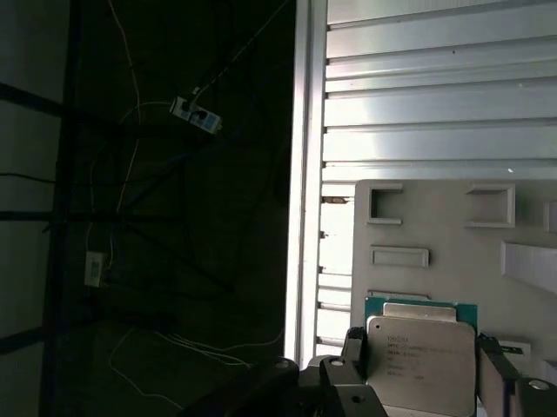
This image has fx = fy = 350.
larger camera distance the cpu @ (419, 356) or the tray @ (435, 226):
the tray
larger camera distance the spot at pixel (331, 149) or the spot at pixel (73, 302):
the spot at pixel (73, 302)
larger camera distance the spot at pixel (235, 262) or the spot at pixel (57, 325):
the spot at pixel (57, 325)
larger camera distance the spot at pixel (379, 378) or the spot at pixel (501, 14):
the spot at pixel (501, 14)
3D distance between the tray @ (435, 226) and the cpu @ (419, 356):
23.1 cm
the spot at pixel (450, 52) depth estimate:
34.6 cm
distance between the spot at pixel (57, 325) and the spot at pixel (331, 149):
148.5 cm
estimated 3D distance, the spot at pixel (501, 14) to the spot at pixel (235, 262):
100.6 cm
